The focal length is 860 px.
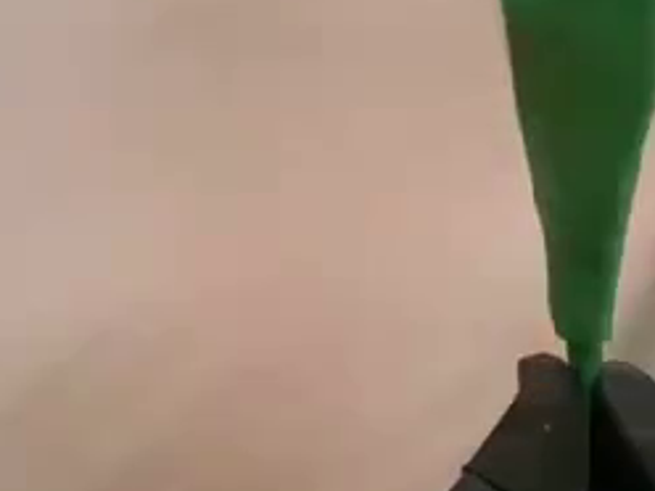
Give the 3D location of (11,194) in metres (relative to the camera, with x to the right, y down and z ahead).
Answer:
(-0.057, -0.009, 0.173)

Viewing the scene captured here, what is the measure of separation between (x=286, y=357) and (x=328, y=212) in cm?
3.2

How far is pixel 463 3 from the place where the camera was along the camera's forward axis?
0.208m

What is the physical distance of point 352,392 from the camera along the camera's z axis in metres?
0.183

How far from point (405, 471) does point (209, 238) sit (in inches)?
2.50

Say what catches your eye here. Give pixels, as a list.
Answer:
- leaf [587, 9]

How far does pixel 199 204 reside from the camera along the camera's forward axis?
0.597ft

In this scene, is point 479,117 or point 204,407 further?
point 479,117

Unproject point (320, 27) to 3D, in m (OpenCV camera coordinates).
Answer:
(-0.001, -0.049, 0.197)

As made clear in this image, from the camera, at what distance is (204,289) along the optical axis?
0.179 metres

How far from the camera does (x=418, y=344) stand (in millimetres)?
189

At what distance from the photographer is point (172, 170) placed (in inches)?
7.17

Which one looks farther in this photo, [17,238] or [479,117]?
[479,117]

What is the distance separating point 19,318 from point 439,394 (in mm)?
84

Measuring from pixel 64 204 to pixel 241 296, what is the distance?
3.7 cm

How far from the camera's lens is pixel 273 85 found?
19.1 cm

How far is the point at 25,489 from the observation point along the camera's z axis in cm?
16.5
